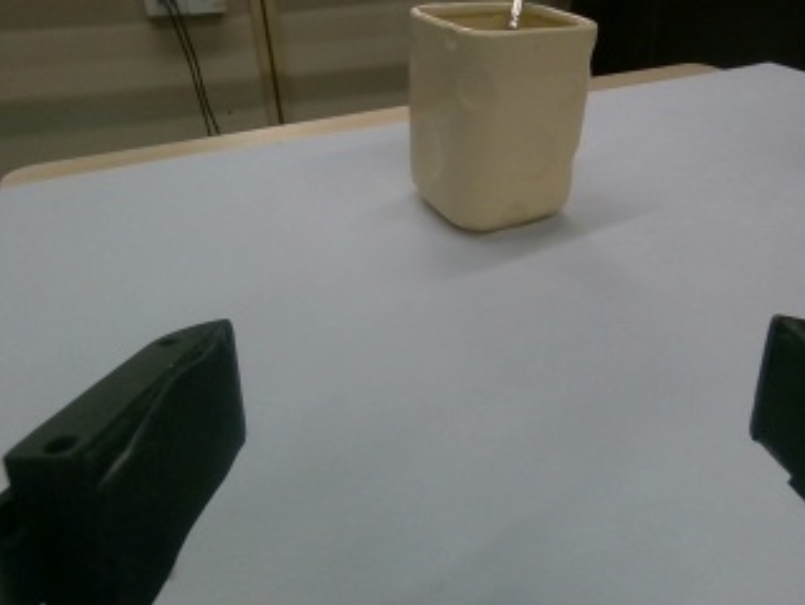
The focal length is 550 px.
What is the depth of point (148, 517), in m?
0.067
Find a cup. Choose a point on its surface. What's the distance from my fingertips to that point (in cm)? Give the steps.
Where the fingertips would meet: at (490, 340), depth: about 11.4 cm
Cup: at (499, 120), depth: about 27.4 cm
Ahead = object depth - fingertip depth = 27.4 - 11.4 = 16.0 cm
Right of the fingertips: about 1.8 cm
Down from the fingertips: about -9.9 cm
Straight-line distance = sqrt(ahead^2 + right^2 + down^2) = sqrt(16.0^2 + 1.8^2 + (-9.9)^2) = 18.9 cm
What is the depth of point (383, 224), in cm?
32.9
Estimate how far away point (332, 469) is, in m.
0.191
